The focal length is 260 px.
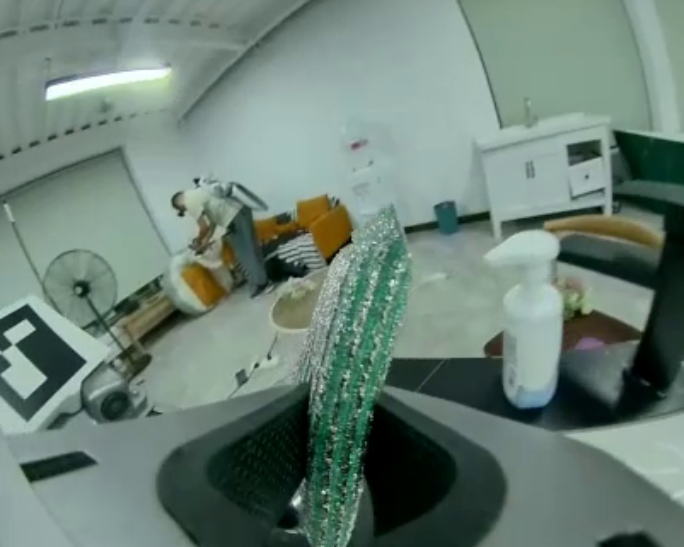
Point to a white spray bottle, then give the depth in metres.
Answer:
[531, 322], 0.166 metres

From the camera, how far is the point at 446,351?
1.285 m

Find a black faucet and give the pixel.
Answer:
(672,282)

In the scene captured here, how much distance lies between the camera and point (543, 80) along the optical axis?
5.192ft

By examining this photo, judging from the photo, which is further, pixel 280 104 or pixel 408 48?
pixel 280 104

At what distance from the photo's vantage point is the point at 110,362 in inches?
82.43

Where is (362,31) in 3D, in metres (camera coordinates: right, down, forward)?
(0.199, -2.303, 1.868)

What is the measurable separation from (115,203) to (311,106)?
9.679 ft

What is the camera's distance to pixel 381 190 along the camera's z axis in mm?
2433

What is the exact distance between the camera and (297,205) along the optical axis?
3203 mm

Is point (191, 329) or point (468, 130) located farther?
point (191, 329)

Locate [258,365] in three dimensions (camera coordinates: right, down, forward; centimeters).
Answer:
(-59.6, 66.4, 175.3)

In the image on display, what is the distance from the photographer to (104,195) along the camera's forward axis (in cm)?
265.4

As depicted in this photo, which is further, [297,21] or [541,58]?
[297,21]

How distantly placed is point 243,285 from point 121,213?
202.7cm

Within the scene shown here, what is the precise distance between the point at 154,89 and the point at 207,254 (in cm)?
231.4

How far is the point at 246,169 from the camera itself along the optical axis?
3307 mm

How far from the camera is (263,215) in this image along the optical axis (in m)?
3.629

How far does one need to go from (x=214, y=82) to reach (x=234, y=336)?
3.207 metres
